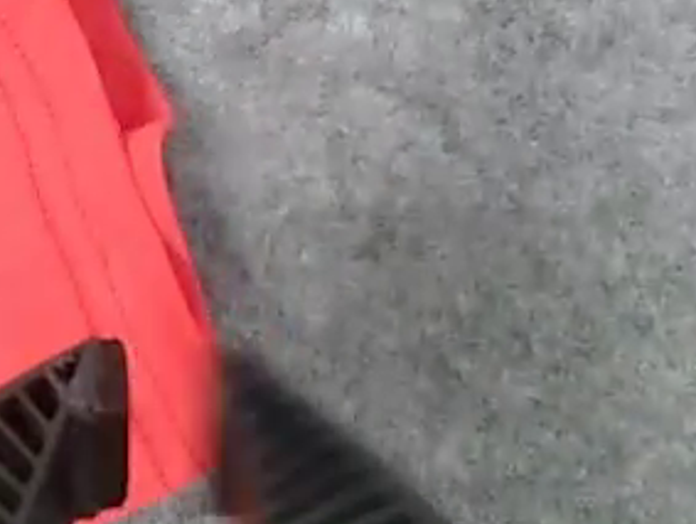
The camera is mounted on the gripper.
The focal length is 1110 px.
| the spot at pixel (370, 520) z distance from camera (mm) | 103 |
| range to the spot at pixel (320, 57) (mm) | 235 |
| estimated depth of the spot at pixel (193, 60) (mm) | 230 |
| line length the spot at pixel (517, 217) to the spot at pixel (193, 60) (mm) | 75 |
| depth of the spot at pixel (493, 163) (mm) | 236 |
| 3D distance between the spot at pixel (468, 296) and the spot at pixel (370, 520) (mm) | 129 |
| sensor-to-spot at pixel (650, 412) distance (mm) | 231 |
